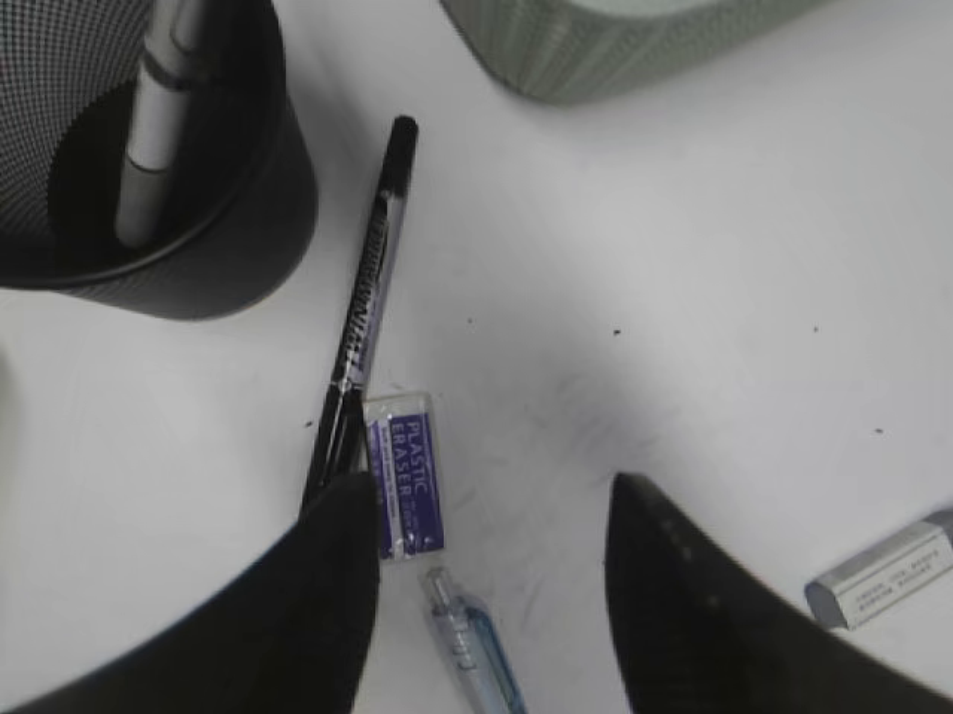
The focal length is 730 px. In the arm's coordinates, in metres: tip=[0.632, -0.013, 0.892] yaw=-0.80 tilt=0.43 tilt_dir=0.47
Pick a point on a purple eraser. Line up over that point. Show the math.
Purple eraser: pixel (405, 473)
Going straight down, the gripper lands at: (440, 455)
Gap right in the picture ~ -0.011 m
Gap up in the picture ~ -0.005 m
Picture right, in the arm's axes = (cos(yaw), sin(yaw)) = (cos(-0.80), sin(-0.80)) = (0.697, -0.717)
Picture up, in the arm's axes = (-sin(yaw), cos(yaw)) = (0.717, 0.697)
Move = gap right * picture right + gap up * picture up = -0.011 * (0.697, -0.717) + (-0.005) * (0.717, 0.697) = (-0.011, 0.004) m
New position = tip + move = (0.632, -0.013) + (-0.011, 0.004) = (0.621, -0.009) m
Length of the move = sqrt((-0.011)**2 + 0.004**2) = 0.012 m
Lined up before moving (within 0.02 m)? 0.012 < 0.02, so yes
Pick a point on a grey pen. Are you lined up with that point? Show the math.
Grey pen: pixel (151, 134)
Going straight down, the gripper lands at: (440, 455)
Gap right in the picture ~ -0.070 m
Gap up in the picture ~ 0.080 m
Picture right, in the arm's axes = (cos(yaw), sin(yaw)) = (cos(-0.80), sin(-0.80)) = (0.697, -0.717)
Picture up, in the arm's axes = (-sin(yaw), cos(yaw)) = (0.717, 0.697)
Move = gap right * picture right + gap up * picture up = -0.070 * (0.697, -0.717) + 0.080 * (0.717, 0.697) = (0.009, 0.106) m
New position = tip + move = (0.632, -0.013) + (0.009, 0.106) = (0.641, 0.093) m
Length of the move = sqrt(0.009**2 + 0.106**2) = 0.106 m
Lined up (within 0.02 m)? 0.106 >= 0.02, so no
